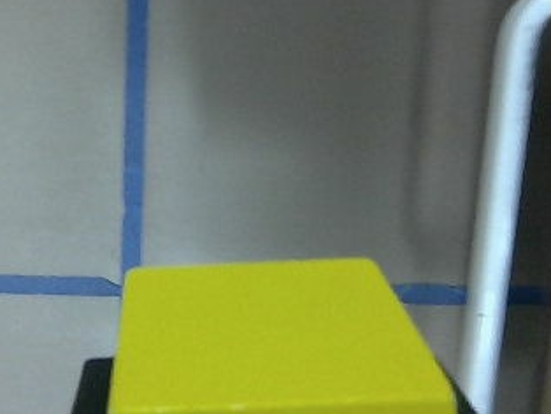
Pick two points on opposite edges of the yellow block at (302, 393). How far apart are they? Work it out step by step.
Actual size ≈ 5.0 cm
Endpoints: (111, 393), (451, 393)
Size in pixels = 451 - 111 = 340 px
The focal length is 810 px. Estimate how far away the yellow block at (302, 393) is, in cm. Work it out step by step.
Distance = focal length × actual size / size in pixels = 810 × 5.0 / 340 = 11.9 cm
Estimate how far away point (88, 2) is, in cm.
38.2
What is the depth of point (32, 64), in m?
0.386
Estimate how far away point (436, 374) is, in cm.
12.3
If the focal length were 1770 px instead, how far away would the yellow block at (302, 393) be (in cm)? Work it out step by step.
Distance = focal length × actual size / size in pixels = 1770 × 5.0 / 340 = 26.0 cm
